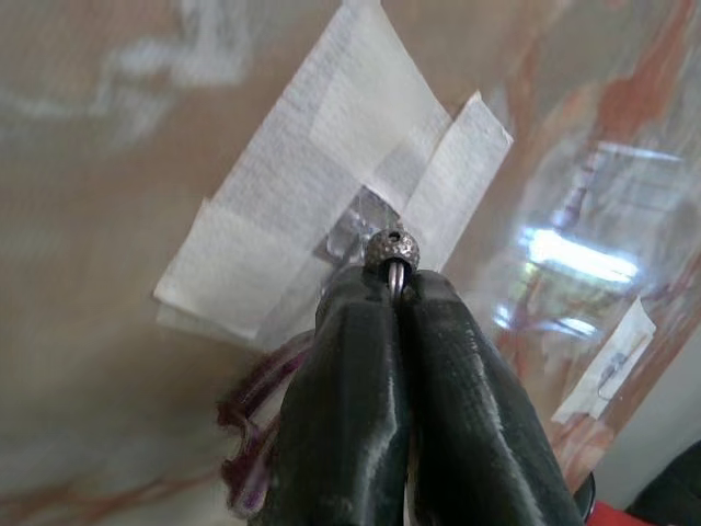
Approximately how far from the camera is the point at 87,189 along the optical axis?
86 mm

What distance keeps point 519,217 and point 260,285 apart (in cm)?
11.2

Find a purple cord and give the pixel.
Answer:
[246,436]

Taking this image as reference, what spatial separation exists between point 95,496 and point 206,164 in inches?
3.72

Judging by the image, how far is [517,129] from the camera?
151mm

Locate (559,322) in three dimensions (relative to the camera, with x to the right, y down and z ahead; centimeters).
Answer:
(11.6, 3.8, 24.2)

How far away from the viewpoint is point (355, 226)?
128mm

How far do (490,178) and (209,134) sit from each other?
9.9cm

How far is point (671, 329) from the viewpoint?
390 mm

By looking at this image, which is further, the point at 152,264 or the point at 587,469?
the point at 587,469

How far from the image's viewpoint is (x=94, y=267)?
0.09 meters

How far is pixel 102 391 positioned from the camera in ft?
0.34

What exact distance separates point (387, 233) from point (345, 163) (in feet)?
0.08

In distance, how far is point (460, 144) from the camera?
0.14m

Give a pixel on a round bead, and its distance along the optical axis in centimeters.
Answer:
(392, 248), 10.3 centimeters

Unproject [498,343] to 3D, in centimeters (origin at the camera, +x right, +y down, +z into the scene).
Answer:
(7.2, 4.3, 21.0)

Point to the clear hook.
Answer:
[348, 225]

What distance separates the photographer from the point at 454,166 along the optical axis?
0.14m

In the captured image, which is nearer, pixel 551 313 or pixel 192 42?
pixel 192 42

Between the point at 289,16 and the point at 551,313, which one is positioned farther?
the point at 551,313
